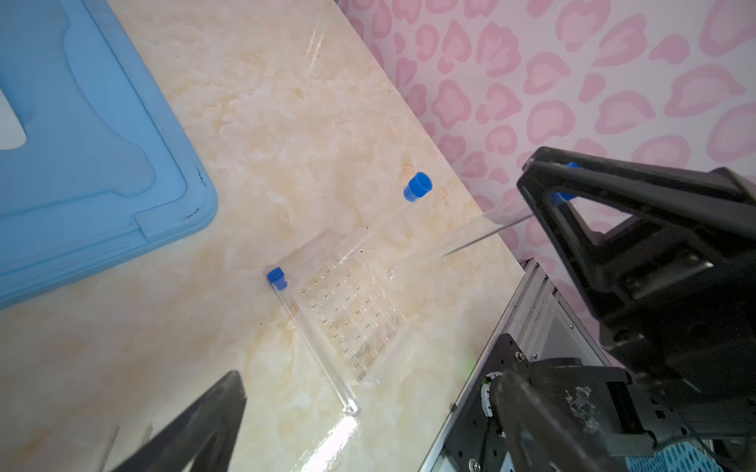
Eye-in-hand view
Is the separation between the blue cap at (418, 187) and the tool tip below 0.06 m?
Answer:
No.
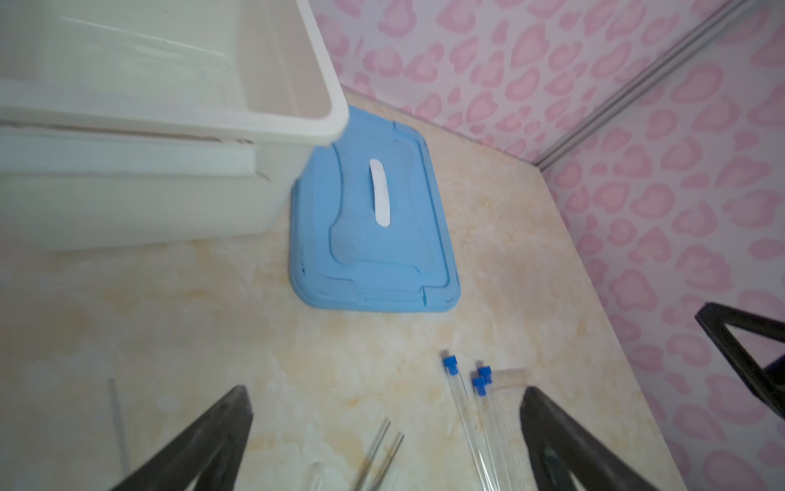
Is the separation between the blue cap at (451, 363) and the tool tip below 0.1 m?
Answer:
No.
